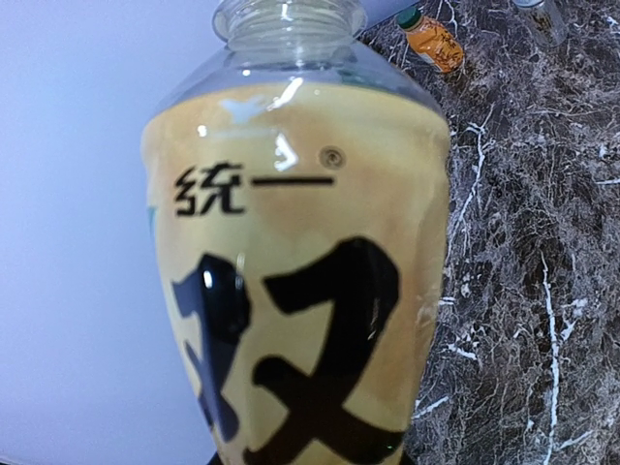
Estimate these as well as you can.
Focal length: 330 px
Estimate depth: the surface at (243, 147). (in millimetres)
48 mm or so.

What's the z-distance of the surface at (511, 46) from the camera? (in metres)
That's 0.367 m.

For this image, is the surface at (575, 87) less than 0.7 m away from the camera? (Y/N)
Y

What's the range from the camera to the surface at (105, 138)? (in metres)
Its depth is about 0.491 m.

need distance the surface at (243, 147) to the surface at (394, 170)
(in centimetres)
Straight line: 2.4 cm.

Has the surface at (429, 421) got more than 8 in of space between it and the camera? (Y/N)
Y

